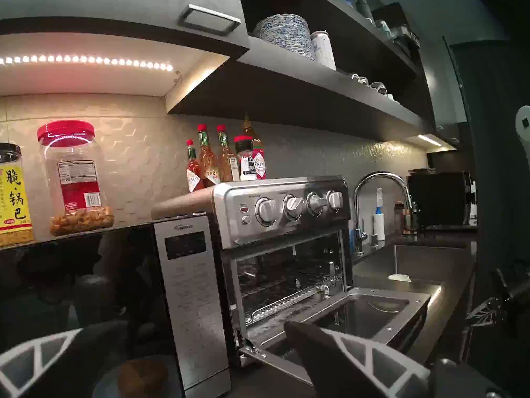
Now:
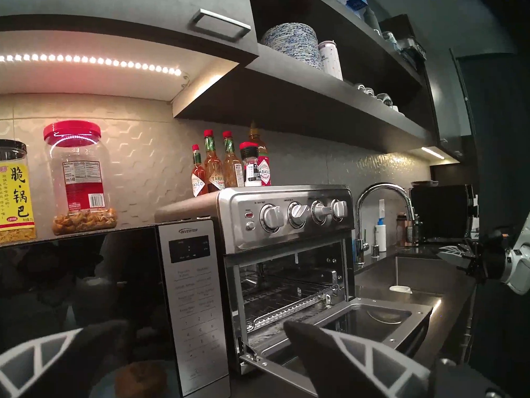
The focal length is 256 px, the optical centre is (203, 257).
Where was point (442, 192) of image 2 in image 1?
[439, 179]
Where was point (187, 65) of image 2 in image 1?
[178, 61]
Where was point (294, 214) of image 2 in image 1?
[290, 207]
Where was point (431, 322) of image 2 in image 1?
[430, 310]
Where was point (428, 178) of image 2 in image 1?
[425, 165]
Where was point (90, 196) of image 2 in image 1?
[86, 195]
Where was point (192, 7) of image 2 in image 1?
[181, 3]
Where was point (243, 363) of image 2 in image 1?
[242, 355]
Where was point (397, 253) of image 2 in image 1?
[395, 242]
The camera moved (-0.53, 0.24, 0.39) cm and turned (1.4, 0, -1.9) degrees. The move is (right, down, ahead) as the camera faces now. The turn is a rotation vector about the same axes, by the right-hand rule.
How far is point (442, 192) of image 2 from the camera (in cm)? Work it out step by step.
In image 1: (439, 179)
Lens distortion: too large to triangulate
Depth by eye ≈ 133.3 cm
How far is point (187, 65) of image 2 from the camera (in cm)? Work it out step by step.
In image 1: (178, 61)
Lens distortion: too large to triangulate
Depth by eye ≈ 52.7 cm
